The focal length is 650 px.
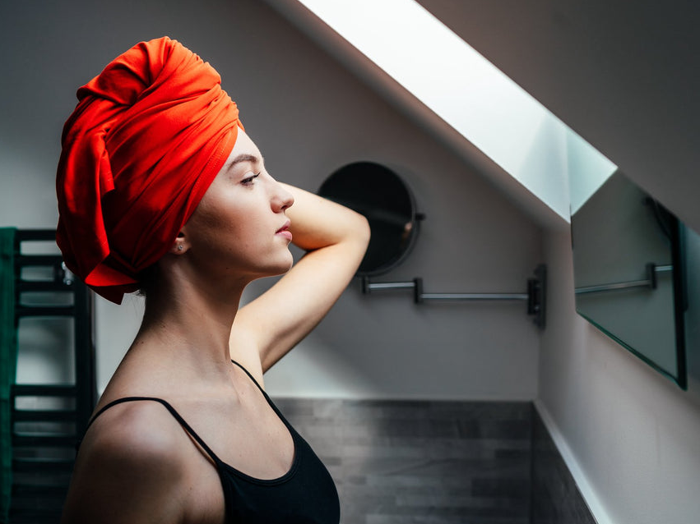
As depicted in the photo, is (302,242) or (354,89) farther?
(354,89)

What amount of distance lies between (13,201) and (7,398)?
74 cm

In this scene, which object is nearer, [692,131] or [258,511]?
[692,131]

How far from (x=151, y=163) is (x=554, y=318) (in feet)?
5.28

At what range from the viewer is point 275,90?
2.38 meters

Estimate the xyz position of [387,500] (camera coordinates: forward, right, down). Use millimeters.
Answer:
(2509, 147, 922)

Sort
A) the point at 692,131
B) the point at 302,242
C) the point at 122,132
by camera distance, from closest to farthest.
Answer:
the point at 692,131 < the point at 122,132 < the point at 302,242

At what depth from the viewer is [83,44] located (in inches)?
95.0

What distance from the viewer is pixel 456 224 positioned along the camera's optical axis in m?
2.39

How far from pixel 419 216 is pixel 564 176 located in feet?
2.50

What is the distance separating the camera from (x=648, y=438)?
113 cm

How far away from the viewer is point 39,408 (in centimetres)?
258

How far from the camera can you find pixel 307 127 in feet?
7.85

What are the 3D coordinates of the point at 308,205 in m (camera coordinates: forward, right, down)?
(1.27, -0.08, -0.11)

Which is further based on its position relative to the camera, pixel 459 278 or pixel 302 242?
pixel 459 278

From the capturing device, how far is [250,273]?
94 cm

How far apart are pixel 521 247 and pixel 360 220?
45.0 inches

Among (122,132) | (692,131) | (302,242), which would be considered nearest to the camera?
(692,131)

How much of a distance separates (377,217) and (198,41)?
3.02 feet

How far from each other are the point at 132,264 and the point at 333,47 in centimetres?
133

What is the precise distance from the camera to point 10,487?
2.49m

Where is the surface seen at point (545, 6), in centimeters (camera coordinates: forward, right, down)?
(62, 19, -25)

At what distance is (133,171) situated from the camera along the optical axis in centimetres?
85
